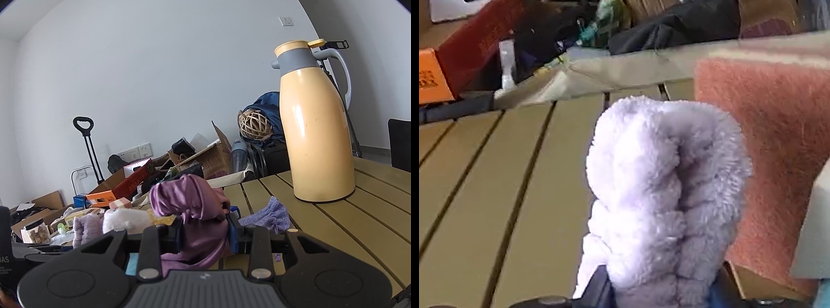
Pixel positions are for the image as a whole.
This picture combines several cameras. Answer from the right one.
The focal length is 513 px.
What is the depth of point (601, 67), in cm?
59.0
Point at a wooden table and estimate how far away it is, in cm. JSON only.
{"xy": [460, 188], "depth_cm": 38.2}
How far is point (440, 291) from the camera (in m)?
0.260
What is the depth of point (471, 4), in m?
0.850
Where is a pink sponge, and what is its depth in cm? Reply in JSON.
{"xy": [767, 140], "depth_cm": 19.9}
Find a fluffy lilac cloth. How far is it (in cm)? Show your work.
Position in the image: (665, 216)
Opposite edges: (582, 253), (721, 265)
Size in pixels = sqrt((721 - 582)^2 + (265 - 253)^2) = 140 px
Real size: about 4.0 cm
Depth = focal length * real size / size in pixels = 513 * 4.0 / 140 = 14.7 cm
